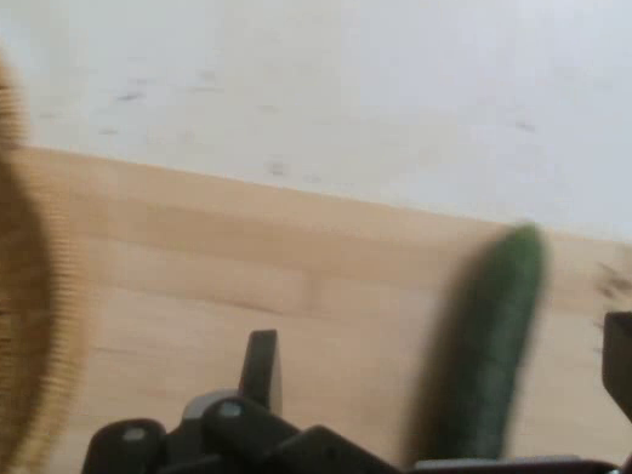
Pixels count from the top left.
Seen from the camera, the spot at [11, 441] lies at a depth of 320mm.
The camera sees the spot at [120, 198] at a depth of 385mm.
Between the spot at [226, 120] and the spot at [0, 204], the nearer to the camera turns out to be the spot at [0, 204].
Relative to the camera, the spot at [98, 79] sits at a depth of 430mm.
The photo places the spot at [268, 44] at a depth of 449mm.
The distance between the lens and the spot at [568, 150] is 432mm.
